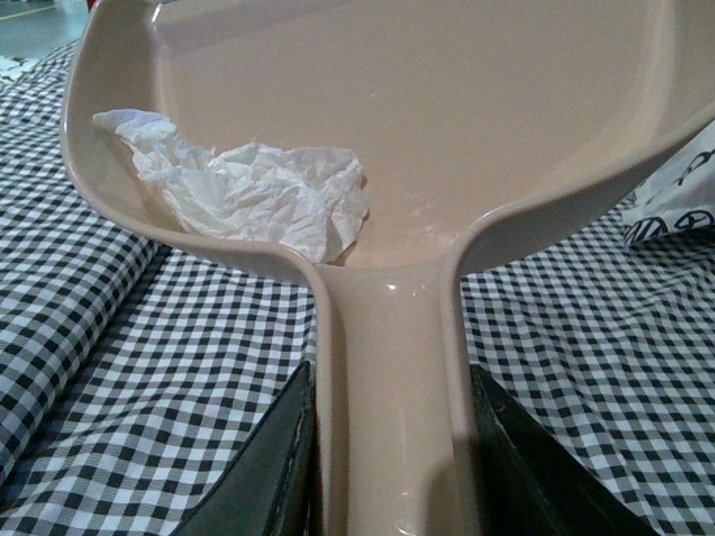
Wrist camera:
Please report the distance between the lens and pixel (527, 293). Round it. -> The depth is 60 centimeters.
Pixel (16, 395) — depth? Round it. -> Close to 37 centimeters.
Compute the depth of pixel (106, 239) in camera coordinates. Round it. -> 55 centimeters, roughly.
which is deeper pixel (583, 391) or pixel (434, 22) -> It would be pixel (583, 391).
